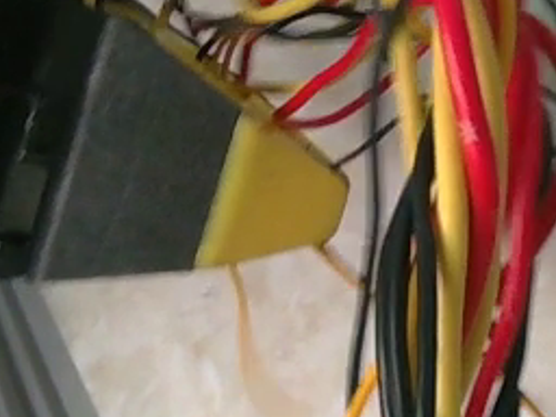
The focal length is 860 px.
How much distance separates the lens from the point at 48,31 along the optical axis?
0.603ft

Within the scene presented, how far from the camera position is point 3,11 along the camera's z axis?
0.171 metres

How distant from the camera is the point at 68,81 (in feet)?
0.603

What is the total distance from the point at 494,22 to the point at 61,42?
0.113 meters

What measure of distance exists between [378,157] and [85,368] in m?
0.188

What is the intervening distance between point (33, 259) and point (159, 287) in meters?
0.268

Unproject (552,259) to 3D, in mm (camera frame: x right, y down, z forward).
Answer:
(106, 20, 319)

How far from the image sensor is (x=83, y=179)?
185 mm

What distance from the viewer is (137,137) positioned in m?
0.184

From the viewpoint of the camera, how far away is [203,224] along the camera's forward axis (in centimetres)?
19.0

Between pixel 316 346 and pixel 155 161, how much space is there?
0.668 feet

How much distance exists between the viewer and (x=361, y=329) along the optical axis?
1.184ft

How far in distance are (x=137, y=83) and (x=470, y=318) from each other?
4.41 inches

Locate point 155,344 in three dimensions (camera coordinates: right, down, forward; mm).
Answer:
(-58, 66, 438)

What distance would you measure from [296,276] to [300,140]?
0.207m

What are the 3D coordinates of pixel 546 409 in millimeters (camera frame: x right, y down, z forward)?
(94, 70, 292)

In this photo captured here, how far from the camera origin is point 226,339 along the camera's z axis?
40.8 centimetres

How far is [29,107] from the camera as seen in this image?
184 mm
